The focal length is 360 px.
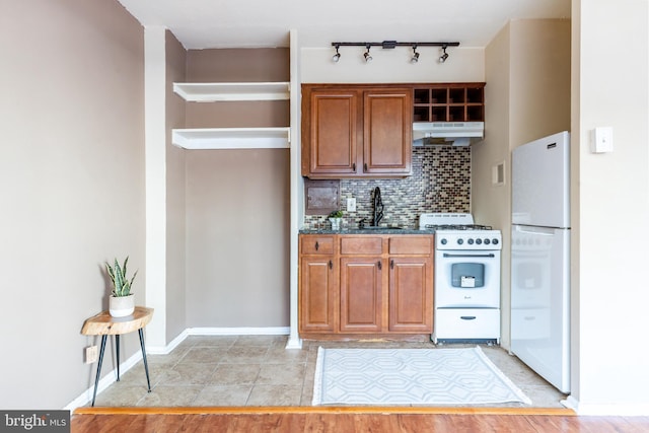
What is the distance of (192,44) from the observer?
327 cm

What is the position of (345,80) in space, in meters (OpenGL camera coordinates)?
(0.20, 1.28, -3.40)

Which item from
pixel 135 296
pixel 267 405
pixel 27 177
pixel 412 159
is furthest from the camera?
pixel 412 159

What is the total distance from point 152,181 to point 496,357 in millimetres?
3022

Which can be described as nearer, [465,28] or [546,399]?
[546,399]

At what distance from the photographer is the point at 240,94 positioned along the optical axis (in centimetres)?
332

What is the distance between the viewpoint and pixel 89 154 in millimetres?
2227

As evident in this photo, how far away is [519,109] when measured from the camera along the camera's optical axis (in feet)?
9.30

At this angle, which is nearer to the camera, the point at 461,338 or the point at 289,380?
the point at 289,380

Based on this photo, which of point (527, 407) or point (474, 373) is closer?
point (527, 407)

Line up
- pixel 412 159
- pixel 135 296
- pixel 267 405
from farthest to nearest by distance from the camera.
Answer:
1. pixel 412 159
2. pixel 135 296
3. pixel 267 405

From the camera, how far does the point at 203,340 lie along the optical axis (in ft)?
10.6

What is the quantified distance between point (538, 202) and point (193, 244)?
2.83 meters

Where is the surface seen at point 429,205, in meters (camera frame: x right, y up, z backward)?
(1.05, 0.11, -3.62)

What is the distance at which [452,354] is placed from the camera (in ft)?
9.26

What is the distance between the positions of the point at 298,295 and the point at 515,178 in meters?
1.95

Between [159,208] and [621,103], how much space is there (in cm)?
313

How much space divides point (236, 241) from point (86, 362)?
1499 mm

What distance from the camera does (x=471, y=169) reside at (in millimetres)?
3625

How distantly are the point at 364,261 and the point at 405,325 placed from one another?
64 centimetres

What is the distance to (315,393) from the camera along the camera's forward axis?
2205 mm

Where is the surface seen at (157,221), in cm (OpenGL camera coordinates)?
(-133, -4, -289)

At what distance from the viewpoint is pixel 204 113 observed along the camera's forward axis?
3.38m
